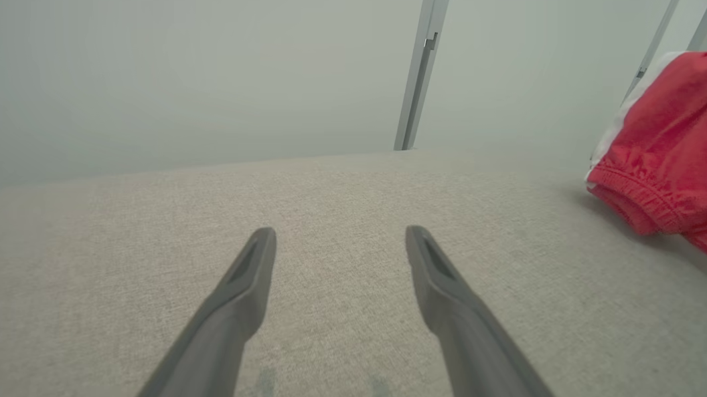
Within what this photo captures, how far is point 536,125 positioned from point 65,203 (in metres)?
1.195

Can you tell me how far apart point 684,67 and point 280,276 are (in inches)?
15.25

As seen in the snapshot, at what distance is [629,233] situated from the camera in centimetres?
30.2

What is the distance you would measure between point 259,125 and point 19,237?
19.27 inches

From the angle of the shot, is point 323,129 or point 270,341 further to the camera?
point 323,129

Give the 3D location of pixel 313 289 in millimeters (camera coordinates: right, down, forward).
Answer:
(-22, 52, 182)

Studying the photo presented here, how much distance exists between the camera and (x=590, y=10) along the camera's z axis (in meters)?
0.933

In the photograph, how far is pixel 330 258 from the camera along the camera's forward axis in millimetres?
208

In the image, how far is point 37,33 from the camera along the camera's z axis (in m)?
0.433

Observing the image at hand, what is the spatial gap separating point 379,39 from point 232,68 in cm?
30.7

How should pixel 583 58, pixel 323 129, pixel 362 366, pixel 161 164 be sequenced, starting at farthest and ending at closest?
pixel 583 58 > pixel 323 129 > pixel 161 164 > pixel 362 366

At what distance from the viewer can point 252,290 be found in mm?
76

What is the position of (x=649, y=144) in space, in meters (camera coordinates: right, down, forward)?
(0.278, -0.051, 0.305)

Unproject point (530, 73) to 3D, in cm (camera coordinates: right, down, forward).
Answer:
(50.4, -35.5, 94.7)

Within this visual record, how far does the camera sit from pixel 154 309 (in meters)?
0.157

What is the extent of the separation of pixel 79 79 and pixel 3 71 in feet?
0.299

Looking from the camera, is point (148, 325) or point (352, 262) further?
point (352, 262)

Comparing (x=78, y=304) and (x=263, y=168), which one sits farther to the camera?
(x=263, y=168)

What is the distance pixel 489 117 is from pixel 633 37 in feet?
2.088

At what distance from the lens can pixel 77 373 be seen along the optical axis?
12.4 cm

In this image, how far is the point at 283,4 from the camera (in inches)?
22.62

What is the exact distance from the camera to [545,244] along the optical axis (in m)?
0.257

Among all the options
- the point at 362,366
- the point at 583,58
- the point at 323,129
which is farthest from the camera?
the point at 583,58
